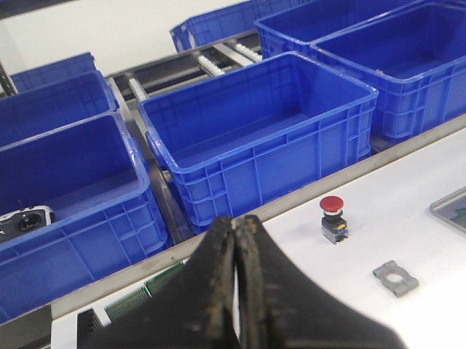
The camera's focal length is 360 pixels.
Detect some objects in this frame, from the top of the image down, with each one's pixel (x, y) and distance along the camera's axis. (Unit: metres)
1. blue plastic crate: [209, 27], 1.816 m
2. blue plastic crate: [294, 29], 1.246 m
3. blue plastic crate: [415, 58], 1.092 m
4. blue plastic crate: [63, 70], 1.989 m
5. blue plastic crate: [23, 115], 1.015 m
6. blue plastic crate: [236, 142], 0.897 m
7. blue plastic crate: [90, 171], 0.841 m
8. black plastic part: [30, 222], 0.716 m
9. black and white device: [14, 224], 0.700 m
10. gray metal bracket: [393, 277], 0.530 m
11. black plastic part: [193, 310], 0.065 m
12. black plastic part: [88, 322], 0.468 m

